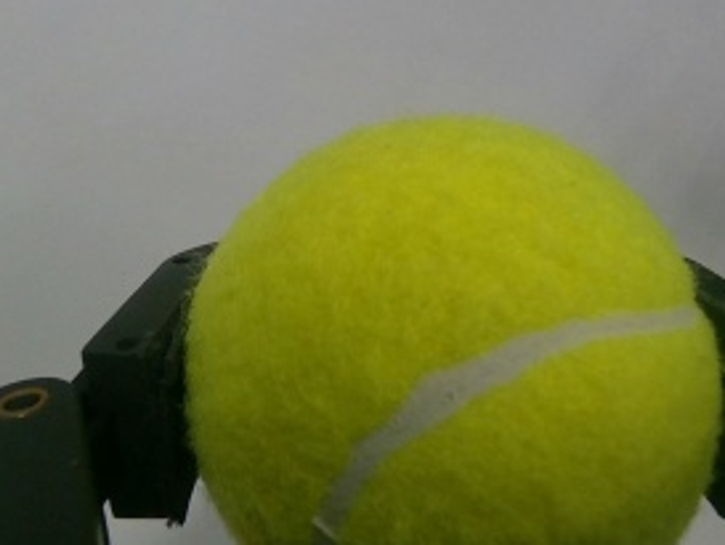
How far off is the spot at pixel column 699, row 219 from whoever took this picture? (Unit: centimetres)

The spot at pixel column 699, row 219 sits about 28.0 centimetres away.

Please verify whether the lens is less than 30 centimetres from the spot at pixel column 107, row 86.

Yes.

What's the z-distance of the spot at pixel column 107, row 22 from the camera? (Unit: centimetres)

The spot at pixel column 107, row 22 sits about 22.2 centimetres away.

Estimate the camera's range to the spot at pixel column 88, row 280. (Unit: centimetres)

Somewhere near 18.6 centimetres.

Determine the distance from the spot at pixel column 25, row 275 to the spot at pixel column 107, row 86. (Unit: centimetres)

Just about 7.7 centimetres.

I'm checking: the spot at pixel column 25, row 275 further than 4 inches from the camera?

Yes.

